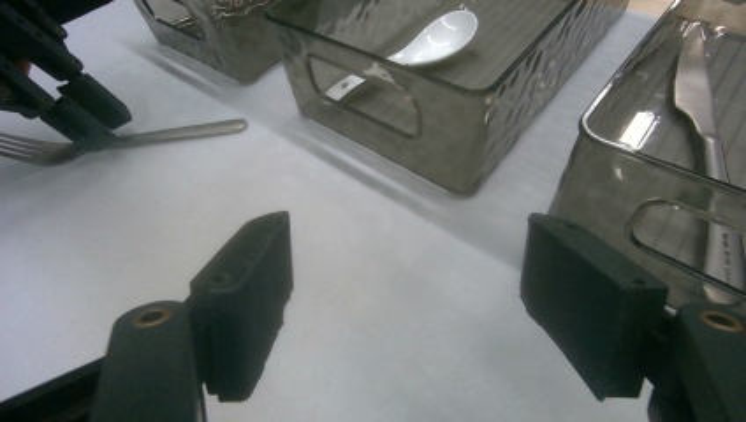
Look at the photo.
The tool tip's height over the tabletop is 8.9 cm.
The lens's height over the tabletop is 18.5 cm.
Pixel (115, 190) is 0.0 cm above the tabletop.
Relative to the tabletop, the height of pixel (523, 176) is 0.0 cm.
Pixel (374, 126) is 2.8 cm above the tabletop.
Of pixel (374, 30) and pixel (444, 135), pixel (374, 30) is lower.
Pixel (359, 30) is 2.6 cm above the tabletop.
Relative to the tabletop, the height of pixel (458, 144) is 4.3 cm.
